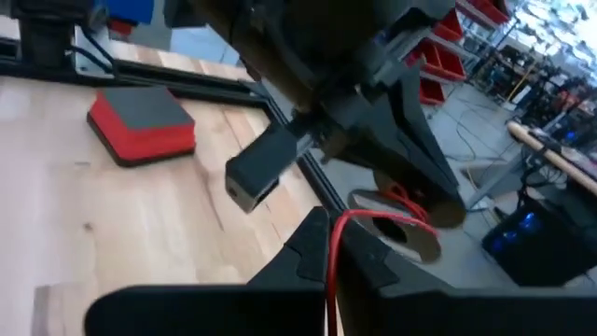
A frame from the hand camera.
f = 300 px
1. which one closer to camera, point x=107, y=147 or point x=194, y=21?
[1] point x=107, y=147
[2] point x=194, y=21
[2] point x=194, y=21
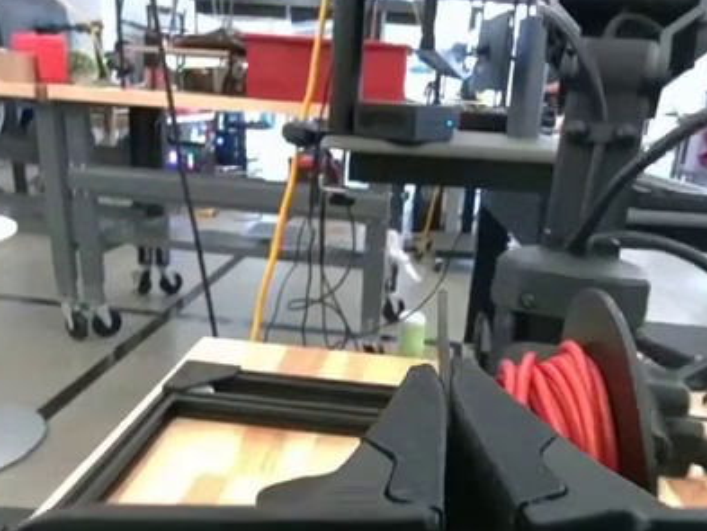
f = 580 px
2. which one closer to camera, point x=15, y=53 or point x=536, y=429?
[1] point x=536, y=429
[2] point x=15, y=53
[1] point x=536, y=429
